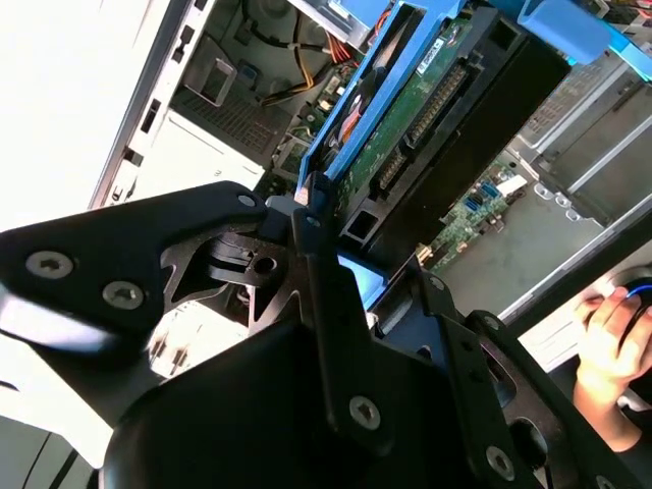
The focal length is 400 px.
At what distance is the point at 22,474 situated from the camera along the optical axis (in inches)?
42.42

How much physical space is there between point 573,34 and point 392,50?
0.252 feet

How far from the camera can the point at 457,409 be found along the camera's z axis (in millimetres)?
78

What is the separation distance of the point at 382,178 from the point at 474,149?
2.7cm

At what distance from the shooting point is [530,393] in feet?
0.331

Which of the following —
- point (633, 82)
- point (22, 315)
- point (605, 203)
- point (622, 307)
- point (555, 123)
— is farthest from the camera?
point (622, 307)

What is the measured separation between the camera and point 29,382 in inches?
2.59

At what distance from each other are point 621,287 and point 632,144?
0.225m

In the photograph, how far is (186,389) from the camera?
6.3 centimetres

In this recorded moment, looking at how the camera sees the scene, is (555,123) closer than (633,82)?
Yes

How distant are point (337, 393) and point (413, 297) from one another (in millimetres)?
66

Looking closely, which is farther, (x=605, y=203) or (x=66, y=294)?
(x=605, y=203)

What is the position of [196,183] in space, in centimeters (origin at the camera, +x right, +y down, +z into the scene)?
(-10.0, -4.5, 31.1)

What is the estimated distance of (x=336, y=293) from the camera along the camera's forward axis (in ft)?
0.292

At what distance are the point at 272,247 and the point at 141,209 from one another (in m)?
0.035

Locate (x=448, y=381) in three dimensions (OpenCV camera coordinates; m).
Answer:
(0.026, 0.029, 0.085)

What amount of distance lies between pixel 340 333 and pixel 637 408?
1107mm

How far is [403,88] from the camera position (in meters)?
0.128

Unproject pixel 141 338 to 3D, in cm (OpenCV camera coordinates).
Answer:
(-3.0, 1.6, 6.5)

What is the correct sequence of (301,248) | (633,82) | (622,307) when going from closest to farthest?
(301,248) → (633,82) → (622,307)

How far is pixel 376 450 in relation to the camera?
0.201 ft

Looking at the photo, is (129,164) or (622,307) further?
(622,307)

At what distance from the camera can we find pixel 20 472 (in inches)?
42.57
